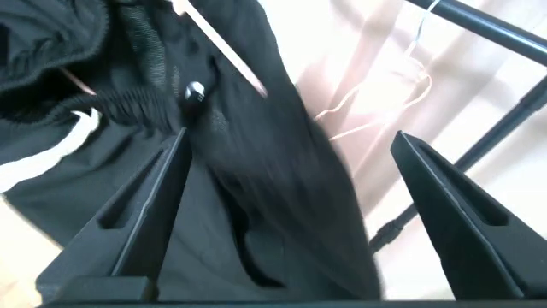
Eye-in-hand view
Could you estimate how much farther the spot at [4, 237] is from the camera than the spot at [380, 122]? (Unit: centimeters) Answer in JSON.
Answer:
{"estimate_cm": 29.8}
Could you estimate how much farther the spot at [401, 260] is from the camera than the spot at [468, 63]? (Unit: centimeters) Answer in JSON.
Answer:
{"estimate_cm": 36.4}
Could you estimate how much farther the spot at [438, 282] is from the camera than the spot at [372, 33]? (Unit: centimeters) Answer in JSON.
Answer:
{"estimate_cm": 22.5}
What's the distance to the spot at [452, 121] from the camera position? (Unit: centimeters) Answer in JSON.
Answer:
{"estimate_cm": 60.0}
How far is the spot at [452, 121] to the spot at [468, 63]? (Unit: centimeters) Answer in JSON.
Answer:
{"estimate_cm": 12.9}
